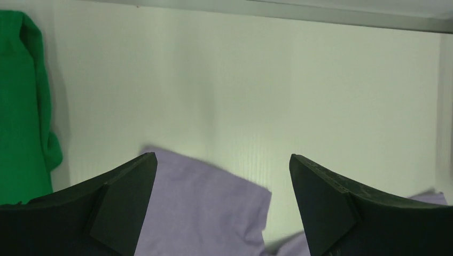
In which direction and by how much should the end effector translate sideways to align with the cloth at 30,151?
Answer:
Left by 17.9 centimetres.
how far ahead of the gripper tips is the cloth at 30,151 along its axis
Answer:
About 3.9 centimetres.
